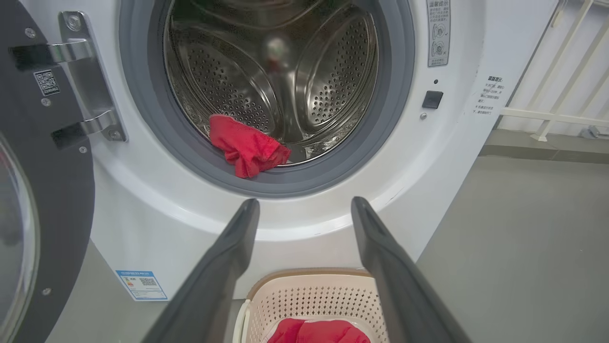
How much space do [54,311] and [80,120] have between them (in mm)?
201

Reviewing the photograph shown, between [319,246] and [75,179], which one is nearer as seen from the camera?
[75,179]

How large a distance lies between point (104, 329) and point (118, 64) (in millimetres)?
475

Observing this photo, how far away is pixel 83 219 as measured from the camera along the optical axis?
250 mm

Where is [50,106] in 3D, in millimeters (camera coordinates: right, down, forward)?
(-234, -70, 203)

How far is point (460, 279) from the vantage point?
25.67 inches

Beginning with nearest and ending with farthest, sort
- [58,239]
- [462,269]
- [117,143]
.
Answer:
[58,239]
[117,143]
[462,269]

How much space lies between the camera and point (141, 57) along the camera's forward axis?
25.5cm

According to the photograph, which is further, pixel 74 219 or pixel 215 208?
pixel 215 208

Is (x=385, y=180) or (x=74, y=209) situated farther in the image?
(x=385, y=180)

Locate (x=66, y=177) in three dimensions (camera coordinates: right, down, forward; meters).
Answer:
(-0.237, -0.006, 0.223)

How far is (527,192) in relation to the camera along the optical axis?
3.660 feet

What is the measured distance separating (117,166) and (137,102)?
0.101m

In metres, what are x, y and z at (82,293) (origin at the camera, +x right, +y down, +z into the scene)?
(-0.458, 0.228, 0.460)

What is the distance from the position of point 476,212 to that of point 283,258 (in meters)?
0.862

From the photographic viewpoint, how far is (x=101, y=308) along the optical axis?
0.448 m

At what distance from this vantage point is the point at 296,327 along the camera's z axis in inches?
18.60

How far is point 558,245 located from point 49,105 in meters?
1.385

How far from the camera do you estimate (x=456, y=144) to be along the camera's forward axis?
1.061 ft

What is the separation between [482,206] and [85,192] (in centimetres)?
122.8

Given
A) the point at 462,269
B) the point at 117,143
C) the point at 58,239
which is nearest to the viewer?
the point at 58,239

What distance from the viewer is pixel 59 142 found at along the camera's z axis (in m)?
0.215

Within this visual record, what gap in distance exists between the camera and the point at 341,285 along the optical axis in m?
0.487
